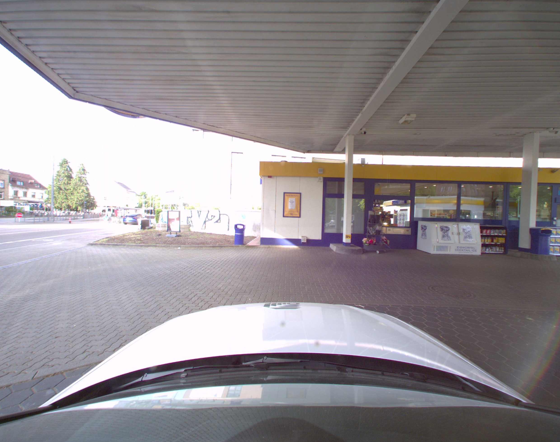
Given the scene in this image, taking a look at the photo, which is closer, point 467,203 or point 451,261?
point 451,261

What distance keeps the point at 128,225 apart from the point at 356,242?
30.7 m

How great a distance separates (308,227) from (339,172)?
2630 mm

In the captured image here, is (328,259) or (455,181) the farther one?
(455,181)

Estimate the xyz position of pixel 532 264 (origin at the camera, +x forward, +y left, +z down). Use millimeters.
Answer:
(6973, -7955, 1358)

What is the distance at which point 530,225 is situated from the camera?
324 inches

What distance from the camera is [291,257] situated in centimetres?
734

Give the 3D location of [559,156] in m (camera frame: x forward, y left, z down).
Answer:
(10.47, -13.25, -3.01)

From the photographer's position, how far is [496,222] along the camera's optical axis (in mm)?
9150

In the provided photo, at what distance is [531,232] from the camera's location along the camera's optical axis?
8.00 meters

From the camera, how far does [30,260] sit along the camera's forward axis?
782 cm

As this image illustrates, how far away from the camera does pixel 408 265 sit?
6510 millimetres

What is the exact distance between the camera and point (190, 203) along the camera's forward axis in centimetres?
3843

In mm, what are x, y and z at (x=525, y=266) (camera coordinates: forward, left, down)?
(6749, -7474, 1353)

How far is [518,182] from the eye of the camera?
9014 millimetres

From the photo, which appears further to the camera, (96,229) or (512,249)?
(96,229)

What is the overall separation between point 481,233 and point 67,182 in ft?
290

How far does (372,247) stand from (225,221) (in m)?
10.8

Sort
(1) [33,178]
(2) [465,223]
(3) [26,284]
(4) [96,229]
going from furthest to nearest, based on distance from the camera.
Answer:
(1) [33,178]
(4) [96,229]
(2) [465,223]
(3) [26,284]

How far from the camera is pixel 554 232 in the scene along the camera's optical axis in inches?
340

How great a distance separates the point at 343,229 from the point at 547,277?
5.40 metres

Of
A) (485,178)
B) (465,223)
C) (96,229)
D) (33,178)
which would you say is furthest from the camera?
(33,178)

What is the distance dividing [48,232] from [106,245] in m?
12.7
